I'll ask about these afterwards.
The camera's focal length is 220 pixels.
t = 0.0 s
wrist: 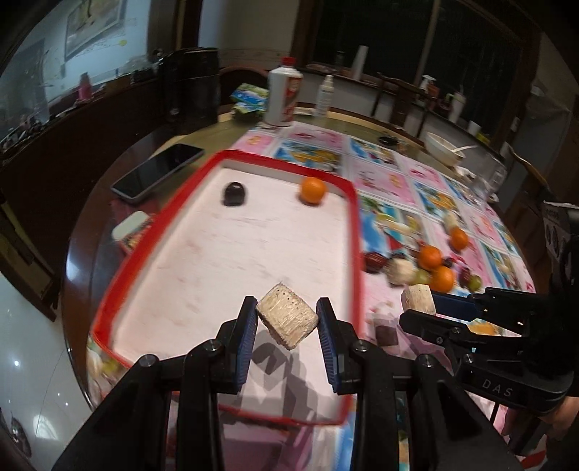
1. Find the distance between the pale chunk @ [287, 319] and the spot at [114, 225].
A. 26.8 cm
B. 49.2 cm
A.
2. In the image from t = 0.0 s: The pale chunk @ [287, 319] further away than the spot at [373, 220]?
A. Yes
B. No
B.
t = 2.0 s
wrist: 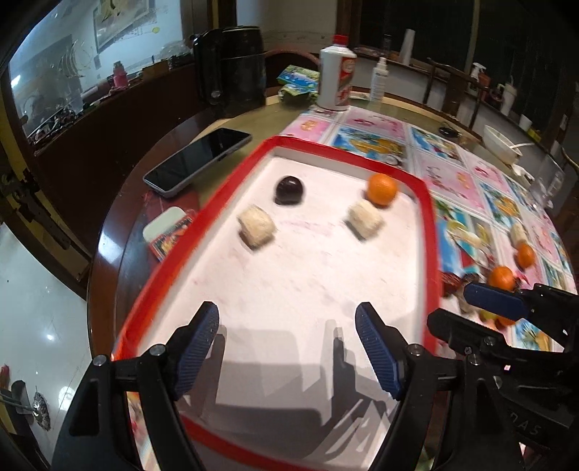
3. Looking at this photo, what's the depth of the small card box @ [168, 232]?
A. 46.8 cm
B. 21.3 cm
B.
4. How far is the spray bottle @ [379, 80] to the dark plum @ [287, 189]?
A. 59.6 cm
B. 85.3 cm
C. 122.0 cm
A.
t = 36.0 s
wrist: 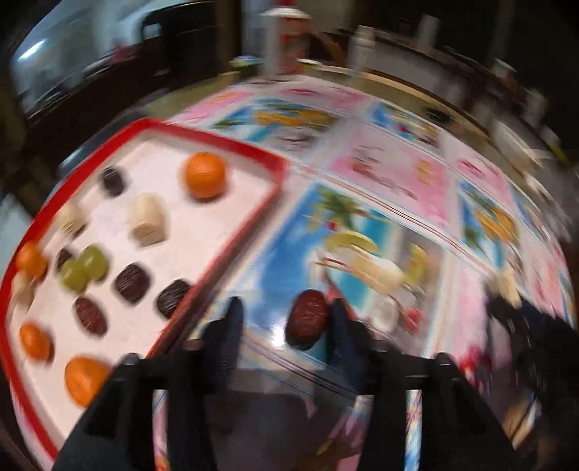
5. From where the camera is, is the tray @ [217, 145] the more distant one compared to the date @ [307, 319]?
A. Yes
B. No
A.
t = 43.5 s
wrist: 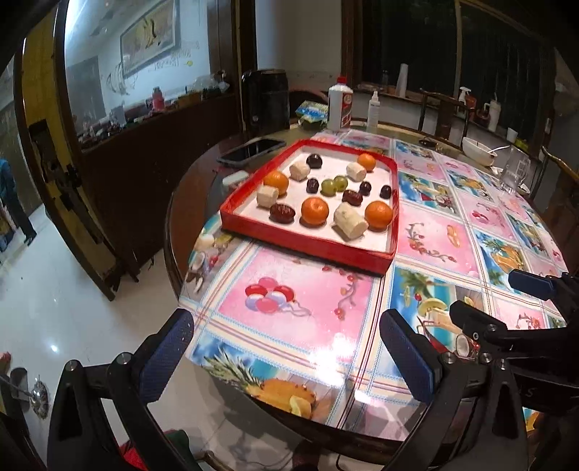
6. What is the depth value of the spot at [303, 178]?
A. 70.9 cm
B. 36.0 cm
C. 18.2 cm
B.
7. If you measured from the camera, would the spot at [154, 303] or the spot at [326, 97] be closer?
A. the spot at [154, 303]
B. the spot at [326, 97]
A.
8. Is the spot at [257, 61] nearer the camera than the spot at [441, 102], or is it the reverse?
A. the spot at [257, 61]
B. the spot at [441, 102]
B.
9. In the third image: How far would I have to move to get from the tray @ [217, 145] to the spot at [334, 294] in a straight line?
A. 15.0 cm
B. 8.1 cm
A.
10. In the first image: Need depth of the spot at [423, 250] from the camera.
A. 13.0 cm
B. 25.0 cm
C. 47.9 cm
B.
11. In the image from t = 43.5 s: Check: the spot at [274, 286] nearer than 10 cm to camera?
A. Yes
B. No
B.
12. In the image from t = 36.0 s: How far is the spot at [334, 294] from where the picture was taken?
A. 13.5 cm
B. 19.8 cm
A.
